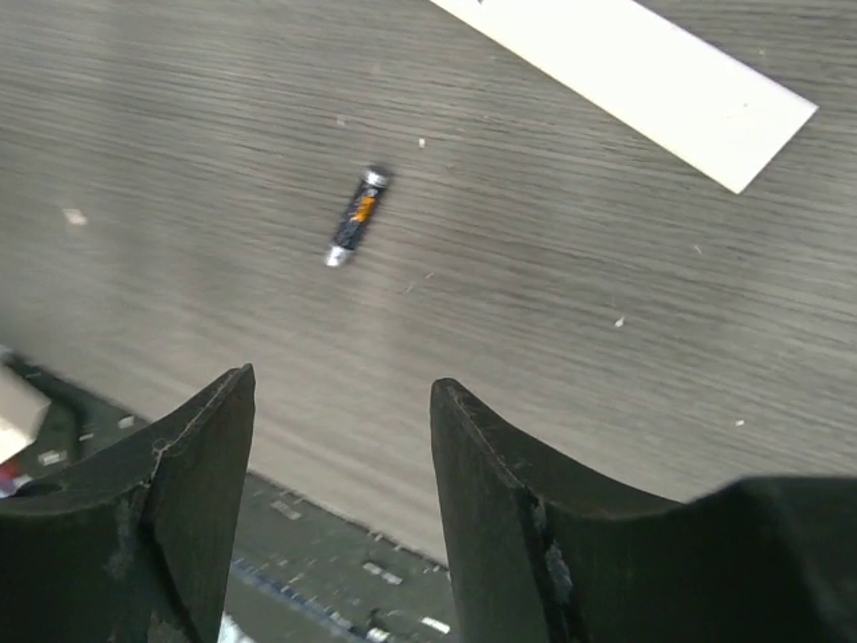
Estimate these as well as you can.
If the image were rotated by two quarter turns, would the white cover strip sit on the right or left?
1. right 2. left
2
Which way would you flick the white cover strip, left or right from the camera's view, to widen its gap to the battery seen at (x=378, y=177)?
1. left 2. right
2
